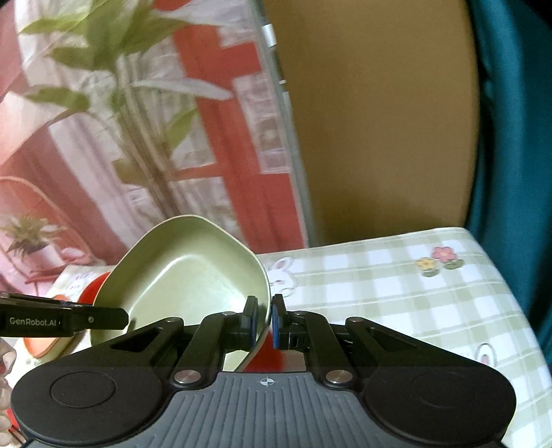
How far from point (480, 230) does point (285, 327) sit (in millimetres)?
473

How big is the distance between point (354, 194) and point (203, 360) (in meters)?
0.44

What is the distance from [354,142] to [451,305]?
11.47 inches

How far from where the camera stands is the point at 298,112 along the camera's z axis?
0.39 meters

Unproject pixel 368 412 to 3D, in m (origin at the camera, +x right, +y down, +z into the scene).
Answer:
(0.022, 0.037, 0.043)

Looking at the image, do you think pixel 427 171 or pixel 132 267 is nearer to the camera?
pixel 132 267

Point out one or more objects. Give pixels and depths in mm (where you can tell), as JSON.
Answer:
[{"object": "teal curtain", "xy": [511, 137]}, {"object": "plate", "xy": [186, 272], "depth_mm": 193}, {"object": "table", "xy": [397, 286], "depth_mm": 312}]

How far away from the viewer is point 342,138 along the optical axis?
15.42 inches

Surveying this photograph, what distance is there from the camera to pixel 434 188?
0.37 m

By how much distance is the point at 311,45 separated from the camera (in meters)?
0.30

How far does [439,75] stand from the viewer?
254 millimetres

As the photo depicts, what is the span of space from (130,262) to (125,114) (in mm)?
276

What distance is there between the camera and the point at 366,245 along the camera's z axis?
0.40m

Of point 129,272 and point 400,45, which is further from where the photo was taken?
point 400,45

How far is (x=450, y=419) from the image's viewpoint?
3.3 cm

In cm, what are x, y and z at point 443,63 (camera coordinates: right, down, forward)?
(26.0, -25.6, 23.8)

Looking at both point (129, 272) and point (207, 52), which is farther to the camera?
point (207, 52)

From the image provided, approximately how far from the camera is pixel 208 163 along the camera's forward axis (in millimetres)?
383
